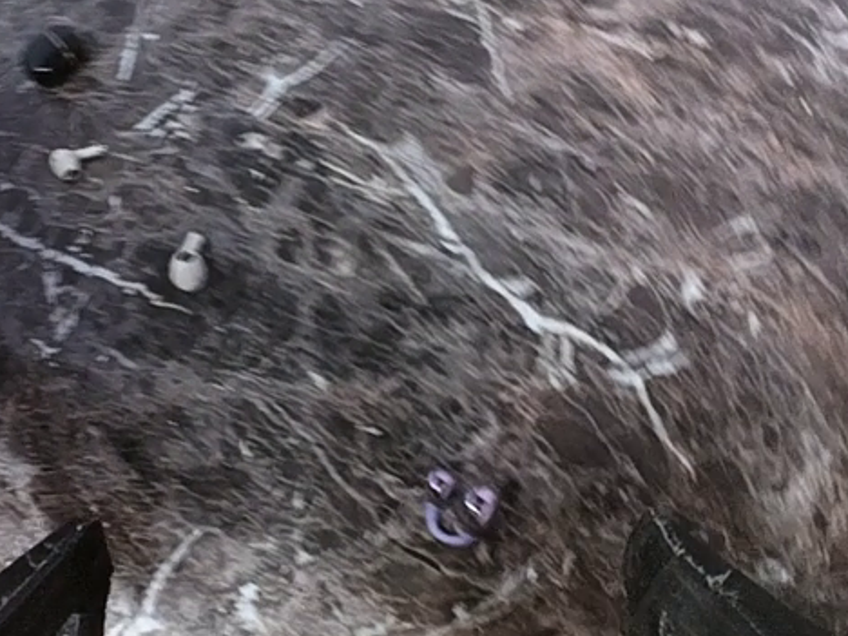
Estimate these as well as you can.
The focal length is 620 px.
**Question:** Distance of the white earbud at (187, 265) from the lens? (in cm)
**Answer:** Maybe 26.8 cm.

**Question:** Sideways move to line up with the white earbud at (187, 265), please. (in cm)
**Answer:** 8.0 cm left, approximately.

